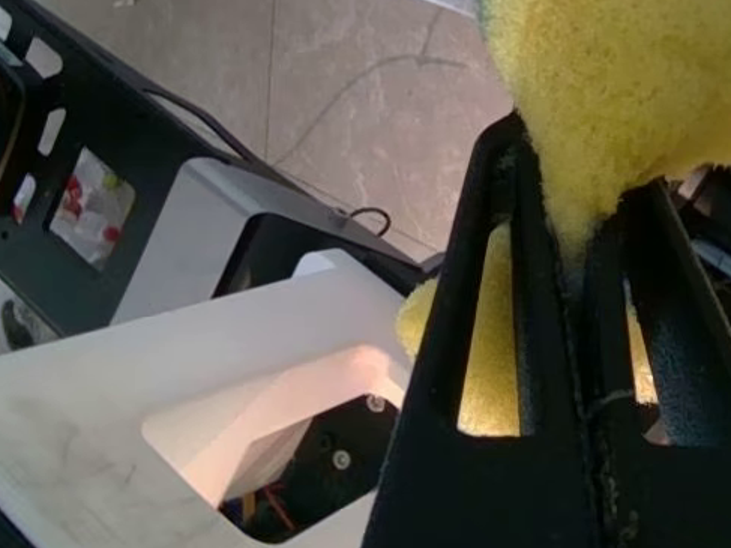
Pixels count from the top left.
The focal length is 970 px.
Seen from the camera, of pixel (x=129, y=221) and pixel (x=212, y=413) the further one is pixel (x=129, y=221).
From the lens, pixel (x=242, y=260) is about 0.518 meters away.
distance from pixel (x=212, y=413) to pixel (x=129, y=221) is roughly 0.232 meters
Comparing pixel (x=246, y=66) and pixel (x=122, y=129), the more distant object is pixel (x=246, y=66).
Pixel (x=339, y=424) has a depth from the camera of 0.510 meters.
